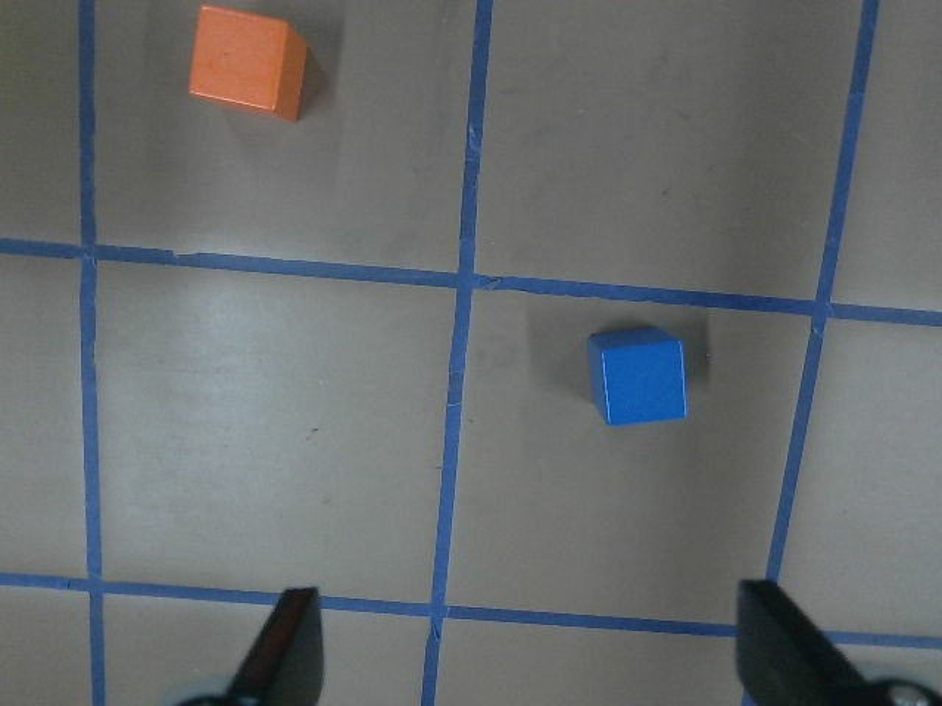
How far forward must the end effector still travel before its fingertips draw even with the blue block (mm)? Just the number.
251
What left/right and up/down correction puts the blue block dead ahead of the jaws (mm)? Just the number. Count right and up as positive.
[84, 24]
